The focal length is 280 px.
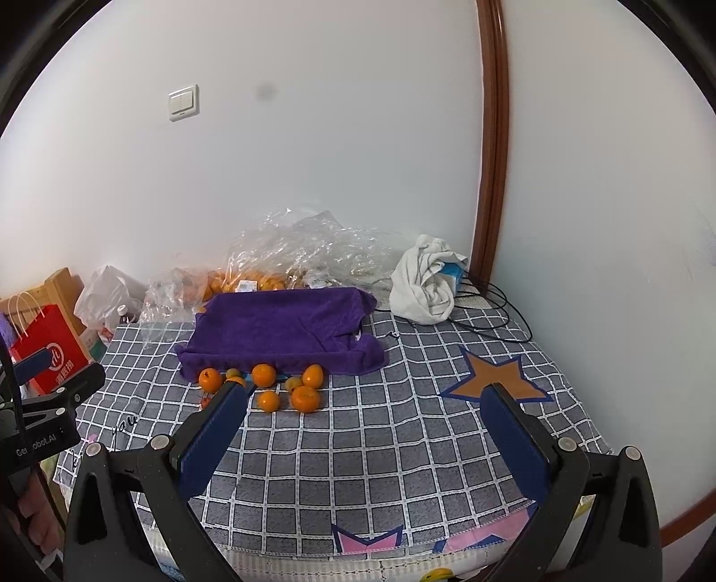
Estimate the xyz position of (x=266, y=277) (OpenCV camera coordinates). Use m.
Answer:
(-0.242, -0.070, 0.658)

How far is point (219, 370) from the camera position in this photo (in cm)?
42.2

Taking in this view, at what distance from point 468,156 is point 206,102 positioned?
70.2cm

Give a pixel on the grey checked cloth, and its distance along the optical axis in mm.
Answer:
[366,448], 325 mm

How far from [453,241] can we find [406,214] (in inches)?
6.67

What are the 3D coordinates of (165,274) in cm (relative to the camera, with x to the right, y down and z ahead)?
(-50.4, -7.8, 56.9)

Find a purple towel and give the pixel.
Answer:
(282, 326)

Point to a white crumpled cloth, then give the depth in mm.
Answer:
[425, 287], 552 mm

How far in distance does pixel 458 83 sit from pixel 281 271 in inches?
27.07

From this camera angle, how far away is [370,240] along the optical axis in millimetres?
654

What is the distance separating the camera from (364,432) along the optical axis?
1.144 feet

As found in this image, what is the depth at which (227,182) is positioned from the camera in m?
0.590

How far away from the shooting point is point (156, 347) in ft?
1.542

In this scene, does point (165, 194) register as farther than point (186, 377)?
Yes

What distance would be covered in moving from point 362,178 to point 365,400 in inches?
20.40

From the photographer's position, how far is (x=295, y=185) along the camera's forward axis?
0.625 m

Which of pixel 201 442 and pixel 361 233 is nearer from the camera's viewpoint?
pixel 201 442

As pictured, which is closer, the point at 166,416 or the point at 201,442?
the point at 201,442

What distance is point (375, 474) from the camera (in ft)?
0.967

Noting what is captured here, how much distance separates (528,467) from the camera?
0.065 metres
